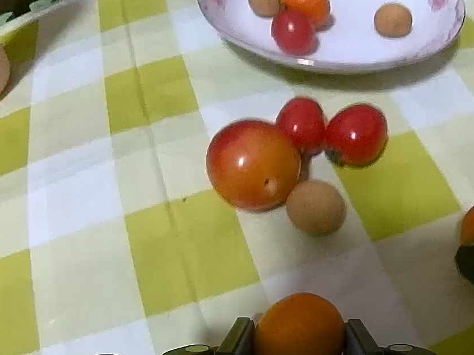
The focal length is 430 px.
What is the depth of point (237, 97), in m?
0.24
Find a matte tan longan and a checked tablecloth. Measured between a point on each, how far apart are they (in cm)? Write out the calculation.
Matte tan longan: pixel (315, 207), depth: about 19.1 cm
Checked tablecloth: pixel (74, 189), depth: about 20.8 cm
Difference across the image: about 13.1 cm
Depth difference = 20.8 - 19.1 = 1.7 cm
Total distance = sqrt(difference across the image^2 + depth difference^2) = sqrt(13.1^2 + 1.7^2) = 13.2 cm
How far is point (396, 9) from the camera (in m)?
0.25
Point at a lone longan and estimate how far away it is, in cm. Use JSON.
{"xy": [393, 19], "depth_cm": 24.8}
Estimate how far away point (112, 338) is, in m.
0.17
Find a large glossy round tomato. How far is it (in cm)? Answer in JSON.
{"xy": [252, 164], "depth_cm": 18.3}
